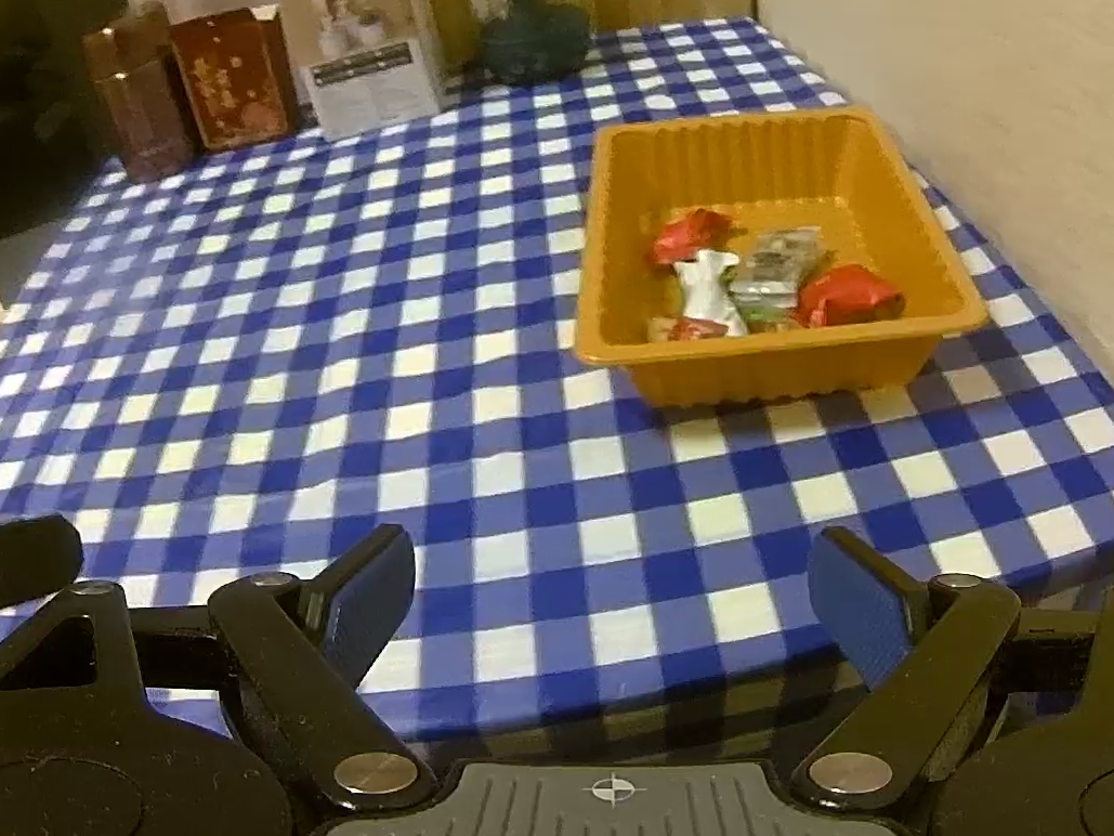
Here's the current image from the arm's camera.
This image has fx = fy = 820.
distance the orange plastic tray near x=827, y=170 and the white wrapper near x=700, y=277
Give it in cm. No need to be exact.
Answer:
roughly 17 cm
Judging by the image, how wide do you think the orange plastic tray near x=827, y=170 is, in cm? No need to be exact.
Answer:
roughly 21 cm
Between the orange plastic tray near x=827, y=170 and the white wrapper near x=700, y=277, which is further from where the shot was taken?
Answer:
the orange plastic tray
